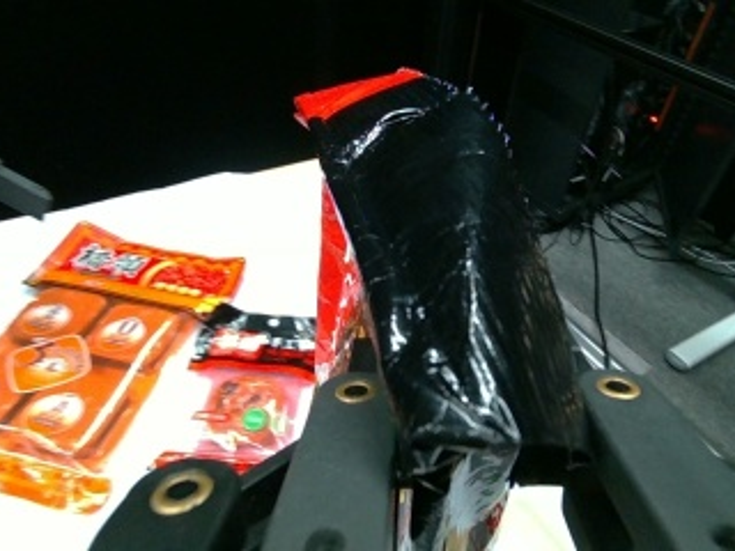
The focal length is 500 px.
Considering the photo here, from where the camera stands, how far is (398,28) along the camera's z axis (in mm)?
1371

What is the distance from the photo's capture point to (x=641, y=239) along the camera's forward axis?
5.685 ft

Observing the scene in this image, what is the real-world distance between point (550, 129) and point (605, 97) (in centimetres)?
19.2

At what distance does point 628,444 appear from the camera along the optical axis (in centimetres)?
6.0

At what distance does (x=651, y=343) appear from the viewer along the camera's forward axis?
1372 mm

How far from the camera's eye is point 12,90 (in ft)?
3.077

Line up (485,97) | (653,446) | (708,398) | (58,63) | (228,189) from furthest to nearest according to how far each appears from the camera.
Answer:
(485,97) > (708,398) > (58,63) > (228,189) > (653,446)

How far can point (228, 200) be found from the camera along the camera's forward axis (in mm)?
620

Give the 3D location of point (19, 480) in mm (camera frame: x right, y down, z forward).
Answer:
(-233, 139, 357)

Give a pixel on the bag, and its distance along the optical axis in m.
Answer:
[444, 262], 0.070 m

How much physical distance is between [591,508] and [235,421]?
34.5cm

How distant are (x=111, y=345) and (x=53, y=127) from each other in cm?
77.8

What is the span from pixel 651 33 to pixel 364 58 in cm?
88.4

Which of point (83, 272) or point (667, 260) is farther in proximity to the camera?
point (667, 260)

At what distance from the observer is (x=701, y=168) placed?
140.6 centimetres

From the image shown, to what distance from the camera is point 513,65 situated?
56.44 inches

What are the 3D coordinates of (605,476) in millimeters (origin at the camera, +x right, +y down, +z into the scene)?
(31, 26, 62)

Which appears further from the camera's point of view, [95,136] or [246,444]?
[95,136]
